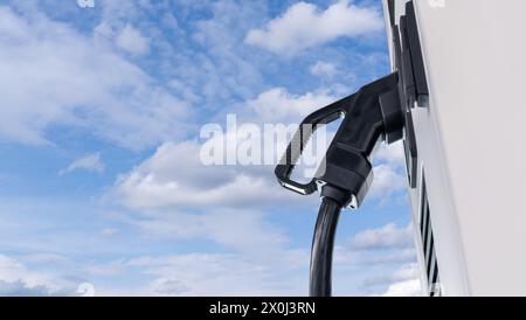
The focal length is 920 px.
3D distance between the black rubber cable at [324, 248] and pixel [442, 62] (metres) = 0.43
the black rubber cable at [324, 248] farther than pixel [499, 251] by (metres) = 0.39
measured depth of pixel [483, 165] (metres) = 1.23
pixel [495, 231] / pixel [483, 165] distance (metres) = 0.09
